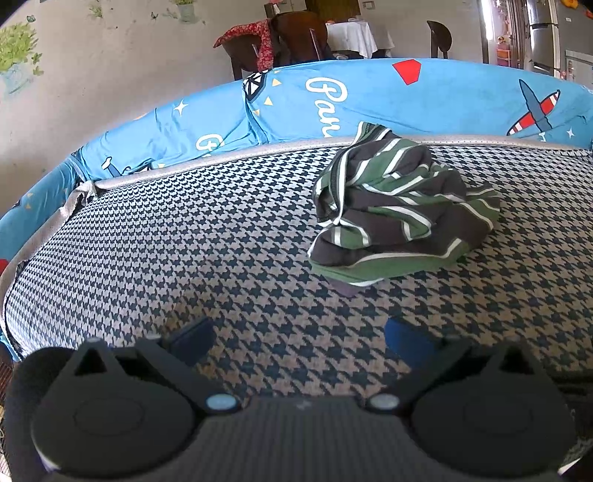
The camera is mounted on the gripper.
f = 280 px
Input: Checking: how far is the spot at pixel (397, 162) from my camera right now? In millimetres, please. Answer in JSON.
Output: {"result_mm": 278}
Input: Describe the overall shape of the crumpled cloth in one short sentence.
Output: It is bunched into an irregular, folded heap that rises to a rough peak.
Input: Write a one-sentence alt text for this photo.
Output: A crumpled cloth lies on a patterned surface with a blue printed border behind it, seen from above a black gripper.
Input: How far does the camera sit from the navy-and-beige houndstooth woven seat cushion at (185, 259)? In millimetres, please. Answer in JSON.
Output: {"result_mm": 370}
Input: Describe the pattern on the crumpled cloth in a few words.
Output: green and dark bands with white stripes
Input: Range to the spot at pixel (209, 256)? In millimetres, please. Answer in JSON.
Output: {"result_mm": 362}
